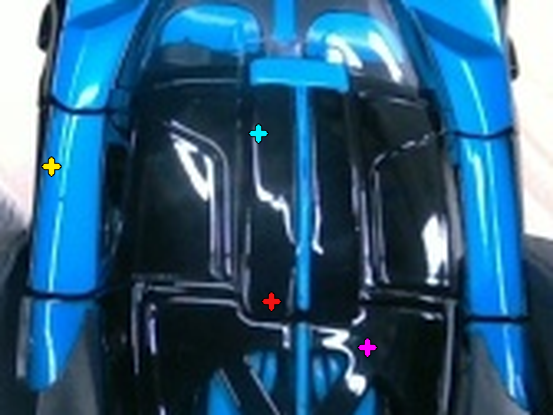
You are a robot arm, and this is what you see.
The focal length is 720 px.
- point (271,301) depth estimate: 7.3 cm
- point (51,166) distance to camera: 7.7 cm
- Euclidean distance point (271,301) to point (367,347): 1.1 cm
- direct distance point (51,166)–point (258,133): 2.3 cm
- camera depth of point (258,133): 7.7 cm
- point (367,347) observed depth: 7.4 cm
